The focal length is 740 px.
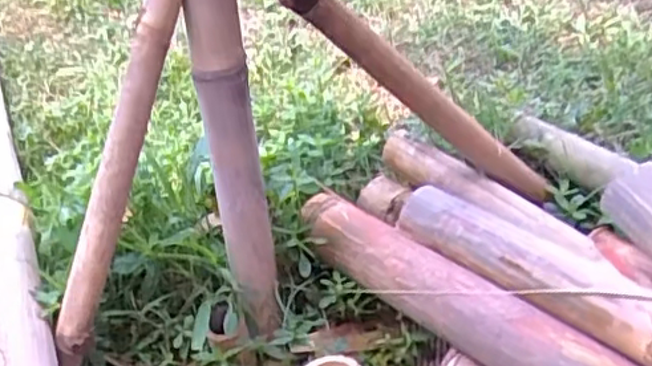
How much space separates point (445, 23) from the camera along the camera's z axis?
149.6cm

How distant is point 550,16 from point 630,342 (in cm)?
90.2

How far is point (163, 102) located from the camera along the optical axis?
1.251 meters

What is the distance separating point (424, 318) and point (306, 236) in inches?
6.76

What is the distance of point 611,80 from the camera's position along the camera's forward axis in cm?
124.8

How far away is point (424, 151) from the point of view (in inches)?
39.08

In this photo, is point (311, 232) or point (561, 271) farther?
point (311, 232)

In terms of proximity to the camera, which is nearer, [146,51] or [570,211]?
[146,51]

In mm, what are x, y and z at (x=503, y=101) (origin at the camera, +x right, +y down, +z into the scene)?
(280, -129, 1207)

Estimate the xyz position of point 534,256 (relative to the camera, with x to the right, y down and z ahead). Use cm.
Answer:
(21.8, 7.8, 80.4)

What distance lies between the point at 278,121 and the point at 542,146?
37.0 cm

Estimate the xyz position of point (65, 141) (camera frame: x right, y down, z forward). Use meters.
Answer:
(-0.413, -0.066, 1.151)

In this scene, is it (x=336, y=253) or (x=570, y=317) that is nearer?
(x=570, y=317)

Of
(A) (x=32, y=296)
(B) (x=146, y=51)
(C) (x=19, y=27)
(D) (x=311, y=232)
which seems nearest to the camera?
(B) (x=146, y=51)

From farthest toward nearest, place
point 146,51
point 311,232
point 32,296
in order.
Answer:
1. point 311,232
2. point 32,296
3. point 146,51

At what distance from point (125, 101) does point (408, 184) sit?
439mm

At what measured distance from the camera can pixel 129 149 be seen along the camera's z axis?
736mm

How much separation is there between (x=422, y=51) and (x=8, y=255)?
2.770 feet

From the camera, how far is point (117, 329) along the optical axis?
924 millimetres

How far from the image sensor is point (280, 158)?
100.9 centimetres

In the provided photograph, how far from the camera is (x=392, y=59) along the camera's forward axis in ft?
2.656

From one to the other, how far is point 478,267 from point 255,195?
0.856 ft

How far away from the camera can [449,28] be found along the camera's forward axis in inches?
58.28
